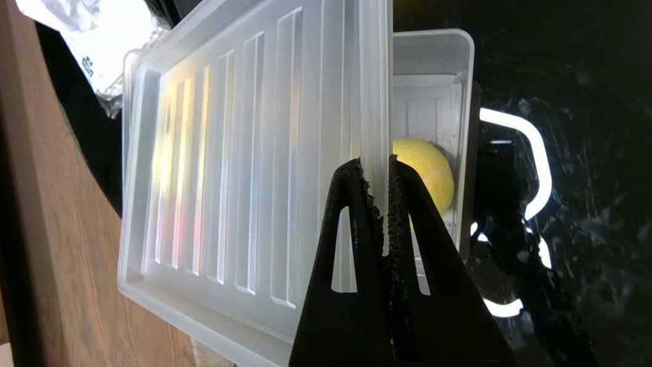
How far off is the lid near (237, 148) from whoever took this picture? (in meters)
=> 0.215m.
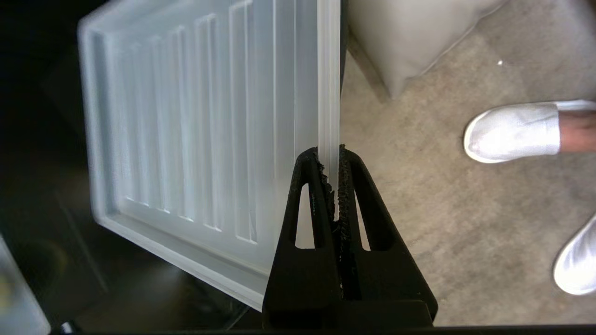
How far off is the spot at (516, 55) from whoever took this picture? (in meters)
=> 0.588m.
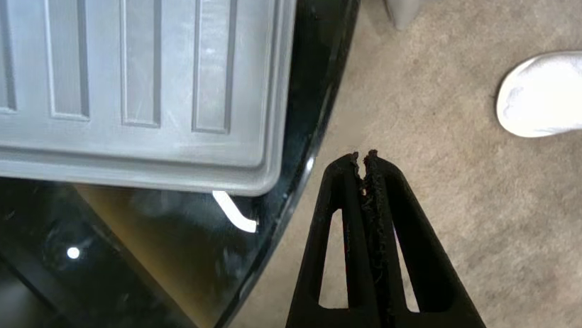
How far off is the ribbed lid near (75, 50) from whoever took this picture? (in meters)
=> 0.215m.
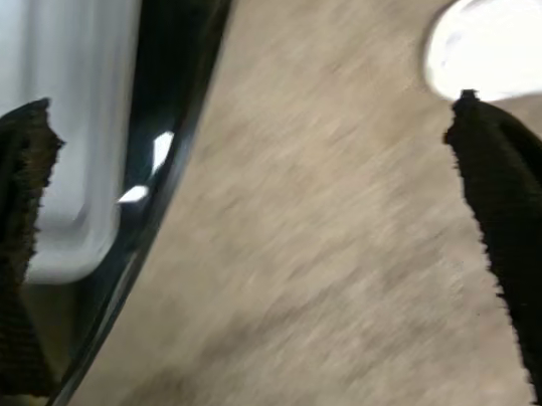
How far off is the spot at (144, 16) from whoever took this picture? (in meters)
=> 0.173m.
